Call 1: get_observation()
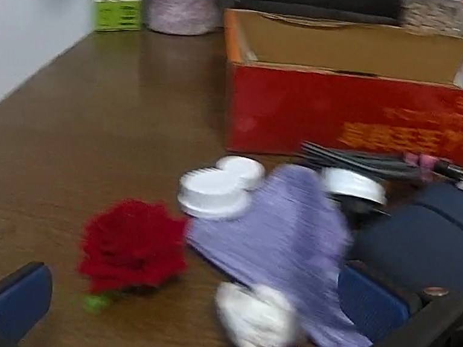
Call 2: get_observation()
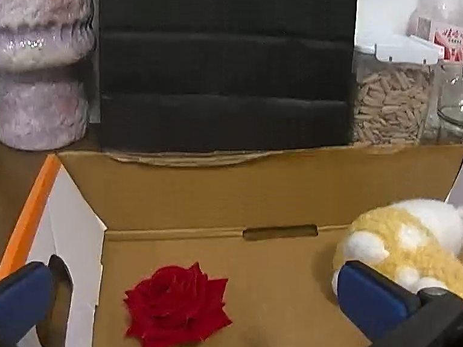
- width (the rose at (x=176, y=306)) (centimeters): 5.4
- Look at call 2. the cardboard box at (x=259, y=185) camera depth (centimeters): 32.5
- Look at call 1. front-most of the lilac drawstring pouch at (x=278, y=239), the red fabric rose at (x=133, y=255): red fabric rose
